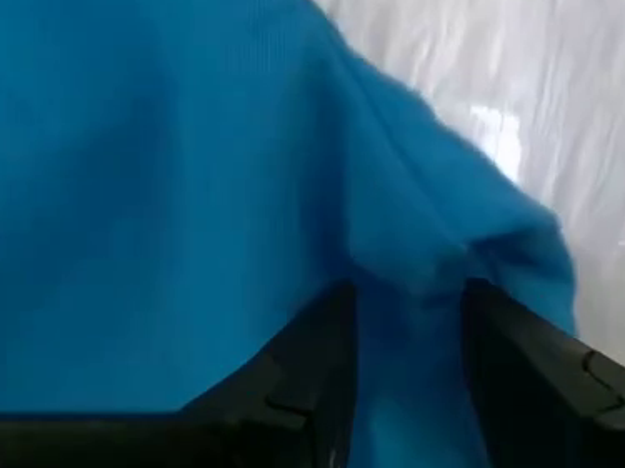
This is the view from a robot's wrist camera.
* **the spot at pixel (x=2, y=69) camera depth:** 13 centimeters
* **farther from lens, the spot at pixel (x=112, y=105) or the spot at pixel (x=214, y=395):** the spot at pixel (x=112, y=105)
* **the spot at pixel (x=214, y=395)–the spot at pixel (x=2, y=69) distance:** 10 centimeters
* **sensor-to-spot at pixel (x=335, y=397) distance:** 8 centimeters
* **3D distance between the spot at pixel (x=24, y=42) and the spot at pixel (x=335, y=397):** 11 centimeters
